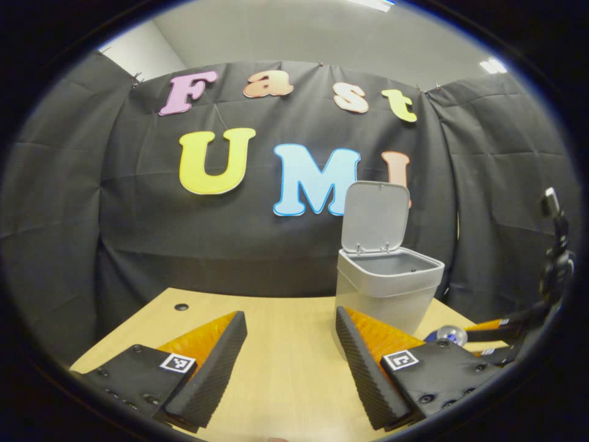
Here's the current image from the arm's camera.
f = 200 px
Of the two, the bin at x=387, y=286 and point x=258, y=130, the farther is point x=258, y=130.
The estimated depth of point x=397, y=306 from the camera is 35.5 cm.
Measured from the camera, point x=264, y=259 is 82.8 cm away.
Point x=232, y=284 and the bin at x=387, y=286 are 70.6 cm apart.
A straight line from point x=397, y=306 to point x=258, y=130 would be 90.1 cm long.
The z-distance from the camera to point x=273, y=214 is 81.1 cm.
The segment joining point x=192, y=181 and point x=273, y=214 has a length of 39.6 cm.
